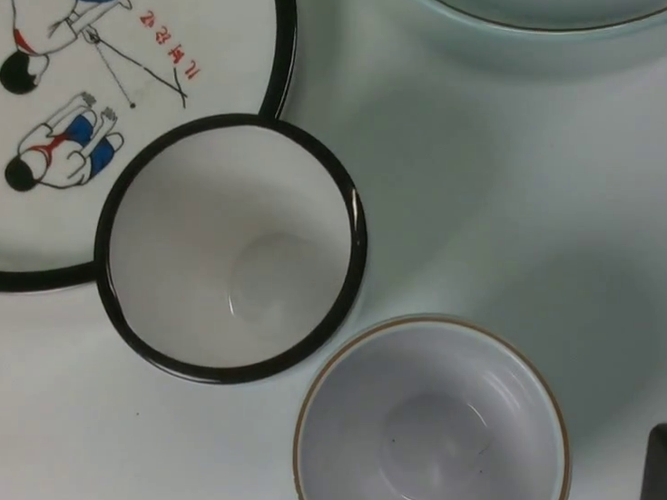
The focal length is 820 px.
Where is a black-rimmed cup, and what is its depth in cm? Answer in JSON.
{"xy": [232, 232], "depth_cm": 28.1}
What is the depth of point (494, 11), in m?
0.304
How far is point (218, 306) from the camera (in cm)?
28.9
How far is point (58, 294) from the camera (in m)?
0.310
